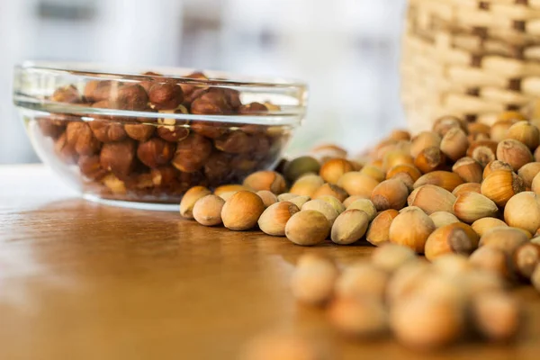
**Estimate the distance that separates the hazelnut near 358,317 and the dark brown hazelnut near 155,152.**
They're about 0.180 meters apart.

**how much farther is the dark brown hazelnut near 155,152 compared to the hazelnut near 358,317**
About 0.155 meters.

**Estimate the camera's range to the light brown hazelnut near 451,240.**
It's 0.381 meters away.

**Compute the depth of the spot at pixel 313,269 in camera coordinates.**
Roughly 0.334 meters from the viewpoint.

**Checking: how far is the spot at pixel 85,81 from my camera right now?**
The spot at pixel 85,81 sits about 0.471 meters away.

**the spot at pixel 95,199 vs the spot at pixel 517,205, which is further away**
I think the spot at pixel 95,199.

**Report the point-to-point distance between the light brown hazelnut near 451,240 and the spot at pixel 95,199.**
About 0.194 meters, straight-line.

